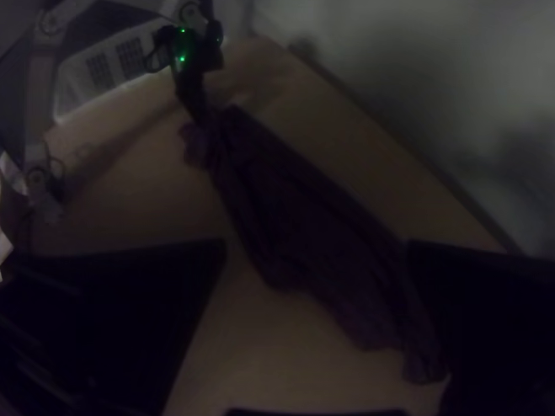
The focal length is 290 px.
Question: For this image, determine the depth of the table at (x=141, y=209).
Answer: ~46.9 centimeters

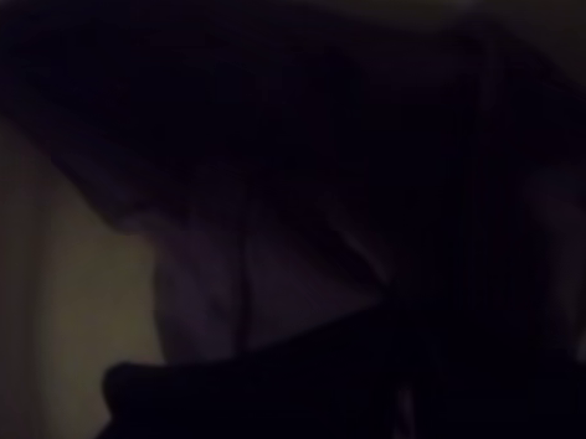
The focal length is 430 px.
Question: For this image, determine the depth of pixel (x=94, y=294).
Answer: ~25.9 centimeters

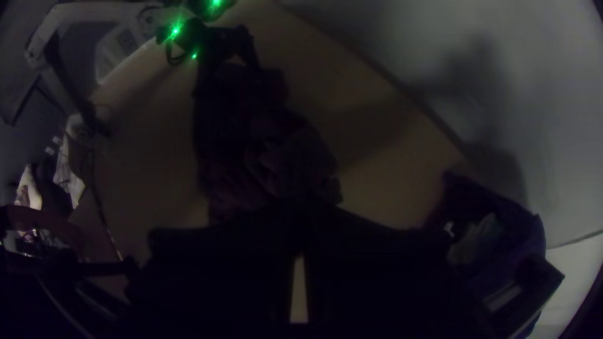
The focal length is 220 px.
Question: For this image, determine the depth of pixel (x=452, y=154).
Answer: ~42.0 centimeters

